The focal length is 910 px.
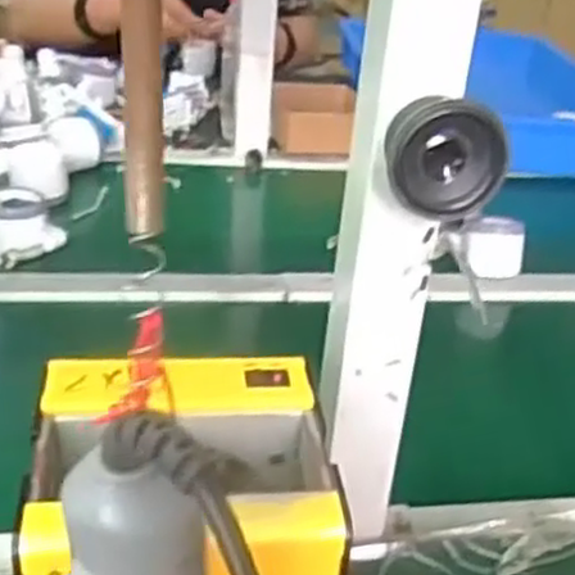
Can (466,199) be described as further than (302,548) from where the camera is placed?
Yes

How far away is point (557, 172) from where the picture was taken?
1.24 meters

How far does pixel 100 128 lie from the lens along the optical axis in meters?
1.09

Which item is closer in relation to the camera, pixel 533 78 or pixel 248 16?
pixel 248 16

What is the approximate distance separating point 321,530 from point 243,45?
2.747 feet

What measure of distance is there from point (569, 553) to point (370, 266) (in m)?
0.23

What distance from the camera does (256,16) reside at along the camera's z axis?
107.5 centimetres

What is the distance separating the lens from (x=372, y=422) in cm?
49.4

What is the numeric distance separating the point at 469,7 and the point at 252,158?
2.416ft

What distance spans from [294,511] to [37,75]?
3.146ft

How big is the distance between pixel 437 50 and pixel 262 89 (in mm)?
719

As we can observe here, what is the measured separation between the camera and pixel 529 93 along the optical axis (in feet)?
5.21

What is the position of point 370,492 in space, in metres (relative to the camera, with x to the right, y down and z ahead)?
(0.047, 0.117, 0.516)

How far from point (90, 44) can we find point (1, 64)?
0.37 meters

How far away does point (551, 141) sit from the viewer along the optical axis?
1232 mm

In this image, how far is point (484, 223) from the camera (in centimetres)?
93.0

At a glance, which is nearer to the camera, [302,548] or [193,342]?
[302,548]

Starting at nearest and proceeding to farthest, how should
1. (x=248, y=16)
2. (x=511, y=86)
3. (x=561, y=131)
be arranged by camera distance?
(x=248, y=16) → (x=561, y=131) → (x=511, y=86)

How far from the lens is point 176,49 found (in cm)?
144.8

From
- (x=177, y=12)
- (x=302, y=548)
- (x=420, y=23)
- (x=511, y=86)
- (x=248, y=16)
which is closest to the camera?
(x=302, y=548)

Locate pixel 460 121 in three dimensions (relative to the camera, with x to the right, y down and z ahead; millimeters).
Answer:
(76, -74, 403)

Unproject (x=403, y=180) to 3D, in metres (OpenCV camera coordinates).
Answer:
(0.051, -0.047, 0.400)

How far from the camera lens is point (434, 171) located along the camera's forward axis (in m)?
0.41
